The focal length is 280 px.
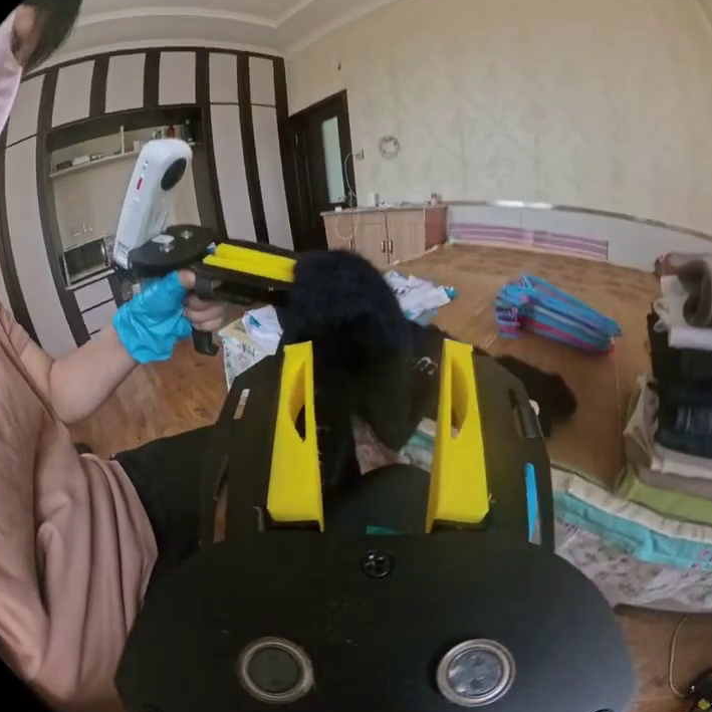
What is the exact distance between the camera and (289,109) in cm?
292.4

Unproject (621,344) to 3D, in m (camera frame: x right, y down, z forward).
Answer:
(0.843, -0.027, 0.646)

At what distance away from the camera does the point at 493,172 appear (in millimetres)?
1902

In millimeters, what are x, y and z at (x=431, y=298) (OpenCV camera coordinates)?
(289, -220, 1041)

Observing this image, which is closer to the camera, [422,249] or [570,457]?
[570,457]

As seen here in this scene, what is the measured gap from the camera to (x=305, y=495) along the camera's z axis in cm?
6.4

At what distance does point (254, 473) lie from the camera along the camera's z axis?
68 millimetres

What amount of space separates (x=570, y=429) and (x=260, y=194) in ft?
12.836

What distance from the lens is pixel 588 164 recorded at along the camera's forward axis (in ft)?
4.398

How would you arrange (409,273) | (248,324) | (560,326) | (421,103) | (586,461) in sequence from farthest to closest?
1. (421,103)
2. (409,273)
3. (248,324)
4. (560,326)
5. (586,461)

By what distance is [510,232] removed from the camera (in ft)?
6.638

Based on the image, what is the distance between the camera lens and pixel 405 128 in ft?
7.200

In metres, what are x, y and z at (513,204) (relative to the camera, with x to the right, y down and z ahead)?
(1.316, -1.276, 1.923)

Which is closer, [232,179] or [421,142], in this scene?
[421,142]

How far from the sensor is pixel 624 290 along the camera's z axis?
1061 millimetres

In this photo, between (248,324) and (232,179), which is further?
(232,179)

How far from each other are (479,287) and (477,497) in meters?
1.312

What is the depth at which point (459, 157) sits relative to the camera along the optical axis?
202.2 centimetres

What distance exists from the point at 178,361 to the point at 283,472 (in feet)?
8.880

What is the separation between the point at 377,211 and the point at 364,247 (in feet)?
1.324

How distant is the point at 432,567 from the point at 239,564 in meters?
0.038

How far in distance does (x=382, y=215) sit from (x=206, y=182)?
2.239 m

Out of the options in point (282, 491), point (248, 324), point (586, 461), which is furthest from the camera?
point (248, 324)
